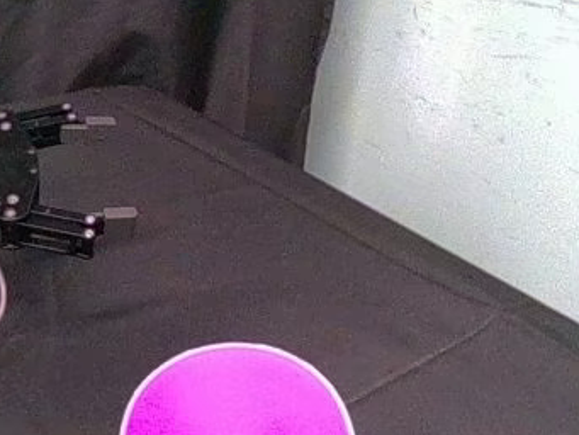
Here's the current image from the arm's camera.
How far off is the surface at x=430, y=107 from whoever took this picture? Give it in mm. About 896 mm
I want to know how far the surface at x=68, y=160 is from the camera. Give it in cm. About 65.7 cm
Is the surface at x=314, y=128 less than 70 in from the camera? Yes
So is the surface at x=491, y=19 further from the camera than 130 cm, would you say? No
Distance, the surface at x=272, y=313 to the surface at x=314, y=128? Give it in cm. About 64.3 cm
